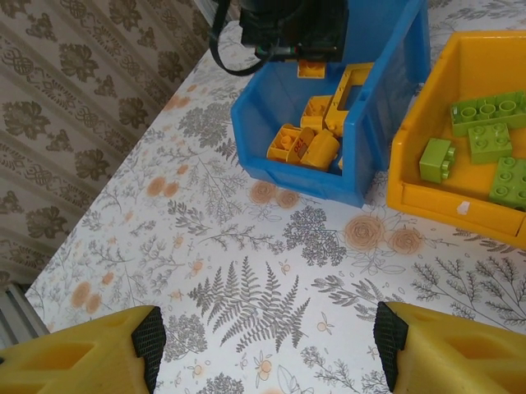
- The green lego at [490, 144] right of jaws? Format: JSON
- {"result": true}
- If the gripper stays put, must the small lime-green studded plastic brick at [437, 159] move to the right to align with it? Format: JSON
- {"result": false}
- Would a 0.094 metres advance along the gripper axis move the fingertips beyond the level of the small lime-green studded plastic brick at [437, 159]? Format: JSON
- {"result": false}
